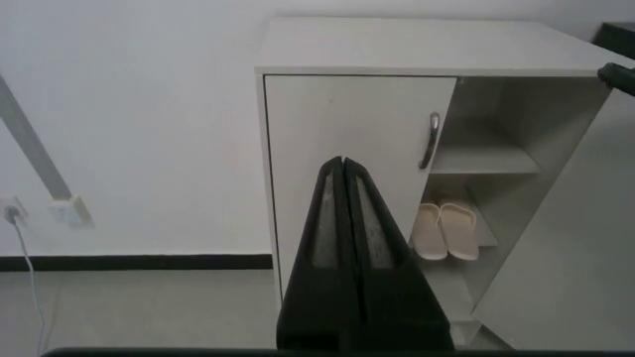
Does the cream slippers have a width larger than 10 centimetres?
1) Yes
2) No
2)
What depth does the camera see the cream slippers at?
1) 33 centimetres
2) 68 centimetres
2)
